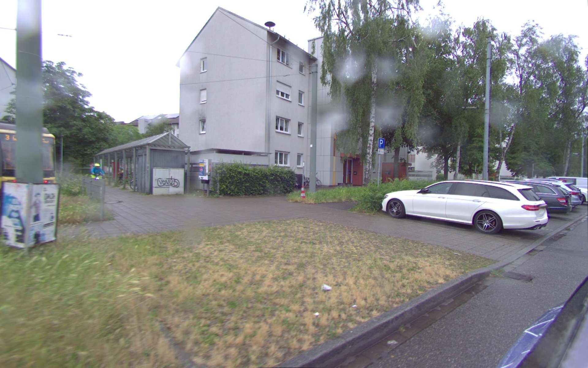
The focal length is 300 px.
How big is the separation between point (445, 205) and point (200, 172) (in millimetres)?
11475

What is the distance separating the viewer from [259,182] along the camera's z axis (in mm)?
16757

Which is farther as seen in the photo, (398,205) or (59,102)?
(59,102)

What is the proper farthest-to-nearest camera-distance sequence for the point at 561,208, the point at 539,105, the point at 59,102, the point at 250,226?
1. the point at 59,102
2. the point at 539,105
3. the point at 561,208
4. the point at 250,226

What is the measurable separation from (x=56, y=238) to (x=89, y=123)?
37.0m

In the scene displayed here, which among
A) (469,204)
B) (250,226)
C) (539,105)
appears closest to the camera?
(250,226)

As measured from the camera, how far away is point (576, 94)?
107 feet

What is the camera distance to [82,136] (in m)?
32.5

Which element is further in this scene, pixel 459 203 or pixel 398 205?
pixel 398 205

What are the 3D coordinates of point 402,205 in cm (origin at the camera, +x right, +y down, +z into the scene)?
(402, 84, 1083)

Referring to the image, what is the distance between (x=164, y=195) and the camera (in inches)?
593

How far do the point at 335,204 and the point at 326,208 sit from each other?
1.50m

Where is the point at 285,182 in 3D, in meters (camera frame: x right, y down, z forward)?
(-0.25, 0.14, 17.86)

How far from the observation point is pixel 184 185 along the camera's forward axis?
670 inches

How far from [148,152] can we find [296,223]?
1056 centimetres

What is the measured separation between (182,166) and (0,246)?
1311cm

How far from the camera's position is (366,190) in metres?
12.6

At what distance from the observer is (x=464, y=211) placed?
9277 mm

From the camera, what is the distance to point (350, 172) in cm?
3022

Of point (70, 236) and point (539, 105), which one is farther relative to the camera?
point (539, 105)

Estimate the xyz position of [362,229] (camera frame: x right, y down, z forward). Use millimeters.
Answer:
(1928, 1265, 8132)

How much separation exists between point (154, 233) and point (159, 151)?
1053 cm

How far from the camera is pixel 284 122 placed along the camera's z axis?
81.9 ft
